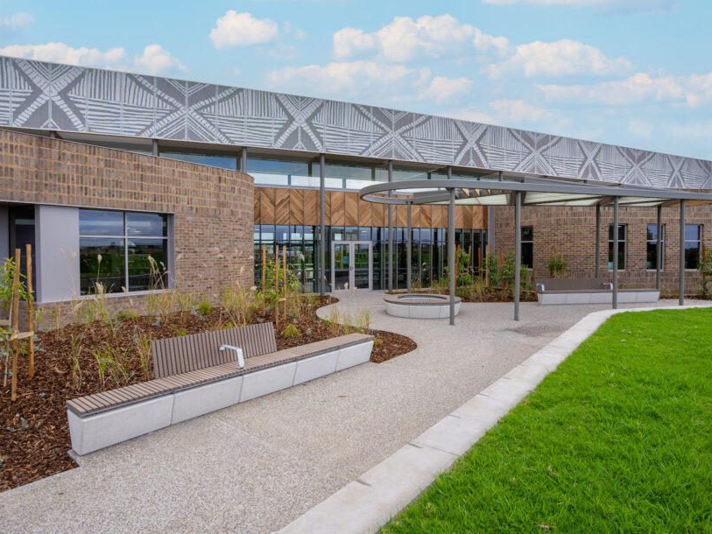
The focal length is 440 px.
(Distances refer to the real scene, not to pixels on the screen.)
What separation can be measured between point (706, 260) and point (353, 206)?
553 inches

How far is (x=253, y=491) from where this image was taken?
3.55 m

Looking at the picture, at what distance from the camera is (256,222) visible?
59.2 feet

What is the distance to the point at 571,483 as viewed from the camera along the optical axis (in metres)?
3.34

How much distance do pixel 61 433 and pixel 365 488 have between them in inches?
130

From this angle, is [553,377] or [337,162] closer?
[553,377]

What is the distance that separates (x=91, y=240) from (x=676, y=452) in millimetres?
11257

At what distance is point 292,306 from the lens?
10.1 meters

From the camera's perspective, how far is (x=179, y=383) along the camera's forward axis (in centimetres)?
493

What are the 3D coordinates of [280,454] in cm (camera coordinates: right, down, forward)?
(-72, 179, 420)

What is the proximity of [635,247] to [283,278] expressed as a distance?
51.7 ft

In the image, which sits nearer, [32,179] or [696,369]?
[696,369]

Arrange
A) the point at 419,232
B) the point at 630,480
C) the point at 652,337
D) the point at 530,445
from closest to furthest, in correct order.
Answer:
the point at 630,480
the point at 530,445
the point at 652,337
the point at 419,232

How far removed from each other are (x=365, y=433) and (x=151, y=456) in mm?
2105

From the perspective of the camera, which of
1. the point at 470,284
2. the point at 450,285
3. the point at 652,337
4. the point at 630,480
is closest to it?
the point at 630,480

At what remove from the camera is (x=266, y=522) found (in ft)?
10.2

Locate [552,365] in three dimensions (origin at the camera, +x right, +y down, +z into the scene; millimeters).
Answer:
(3000, 1505, 6760)

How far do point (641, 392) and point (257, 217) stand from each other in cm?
1518

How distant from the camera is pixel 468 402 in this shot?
17.3 feet

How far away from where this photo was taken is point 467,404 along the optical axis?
5.19 meters

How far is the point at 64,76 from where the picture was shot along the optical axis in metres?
14.9

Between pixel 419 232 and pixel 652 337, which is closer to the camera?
pixel 652 337

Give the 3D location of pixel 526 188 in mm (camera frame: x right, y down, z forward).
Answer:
(4442, -2045, 11464)
